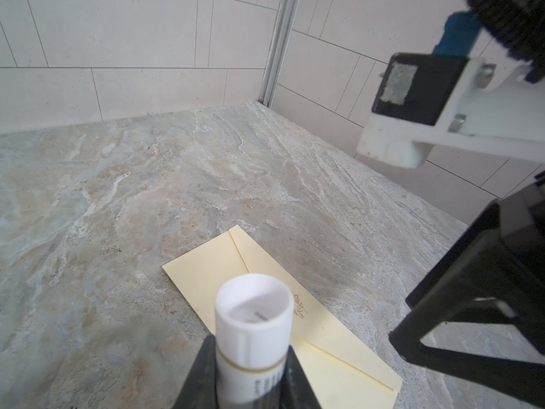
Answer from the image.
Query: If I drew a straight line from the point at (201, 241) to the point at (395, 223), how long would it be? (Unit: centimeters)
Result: Around 33.0 centimeters.
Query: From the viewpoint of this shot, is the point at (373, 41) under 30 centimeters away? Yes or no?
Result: no
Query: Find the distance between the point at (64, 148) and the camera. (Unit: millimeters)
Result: The camera is 308 millimeters from the point at (64, 148).
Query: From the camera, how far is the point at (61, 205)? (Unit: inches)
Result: Approximately 9.4 inches.
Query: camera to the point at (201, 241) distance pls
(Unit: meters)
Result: About 0.265 meters.
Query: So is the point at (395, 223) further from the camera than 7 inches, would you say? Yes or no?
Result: yes
